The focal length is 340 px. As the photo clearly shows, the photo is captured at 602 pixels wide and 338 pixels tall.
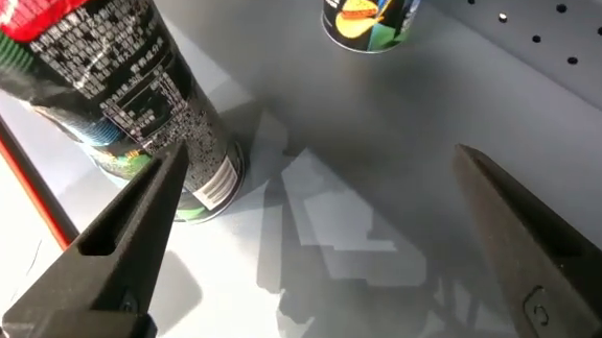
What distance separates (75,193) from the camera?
22.6cm

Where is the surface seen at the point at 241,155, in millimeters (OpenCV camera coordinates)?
(-40, -9, 229)

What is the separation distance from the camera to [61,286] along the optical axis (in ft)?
0.219

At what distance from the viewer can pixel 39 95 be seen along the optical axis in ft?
0.315

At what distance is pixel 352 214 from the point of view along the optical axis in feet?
0.702

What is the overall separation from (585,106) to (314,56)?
0.620ft

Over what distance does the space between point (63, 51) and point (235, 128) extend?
15.1 centimetres

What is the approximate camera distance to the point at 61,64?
0.303 feet

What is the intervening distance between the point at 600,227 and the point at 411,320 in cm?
12.7

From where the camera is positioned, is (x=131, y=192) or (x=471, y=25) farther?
(x=471, y=25)

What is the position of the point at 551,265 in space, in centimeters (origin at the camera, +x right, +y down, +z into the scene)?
(5.4, 2.1, 7.4)

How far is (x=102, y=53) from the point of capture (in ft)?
0.326

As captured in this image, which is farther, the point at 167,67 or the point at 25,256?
the point at 25,256

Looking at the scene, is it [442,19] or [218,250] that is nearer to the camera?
[218,250]

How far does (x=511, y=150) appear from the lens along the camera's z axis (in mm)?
224

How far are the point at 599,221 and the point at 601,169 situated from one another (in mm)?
35

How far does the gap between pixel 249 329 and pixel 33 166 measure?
0.186 metres

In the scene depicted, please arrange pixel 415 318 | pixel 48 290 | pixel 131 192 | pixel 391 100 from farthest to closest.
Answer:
pixel 391 100, pixel 415 318, pixel 131 192, pixel 48 290

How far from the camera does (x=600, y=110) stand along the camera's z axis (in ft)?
0.735

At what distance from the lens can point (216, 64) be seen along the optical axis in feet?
0.863

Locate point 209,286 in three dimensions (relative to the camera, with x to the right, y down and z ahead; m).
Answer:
(-0.054, 0.070, 0.203)

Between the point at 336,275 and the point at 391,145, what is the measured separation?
0.304 ft

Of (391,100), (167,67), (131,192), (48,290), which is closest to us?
(48,290)
